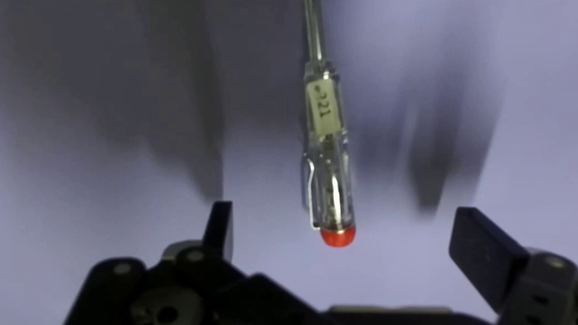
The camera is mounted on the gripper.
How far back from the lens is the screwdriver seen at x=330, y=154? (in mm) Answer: 162mm.
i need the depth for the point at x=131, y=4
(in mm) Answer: 147mm.
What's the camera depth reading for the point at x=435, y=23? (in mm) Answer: 155mm.
